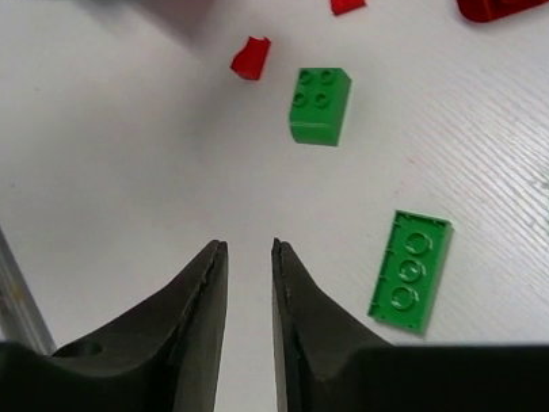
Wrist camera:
Please report how much more distance separates the camera from the spot at 11,129 than from the spot at 373,271.
8.8 in.
Please report how much more distance separates the camera from the spot at 2,205 than from the spot at 408,306.
8.9 in.
Please report how much more distance separates the camera from the spot at 357,119 than from the spot at 286,285.
9.5 in.
What's the depth to the spot at 258,411?
13.2 in.
Say how far the spot at 11,129 is from the spot at 373,271.
16.4 in.
The spot at 357,119 is how far from the spot at 258,411?
7.8 in.
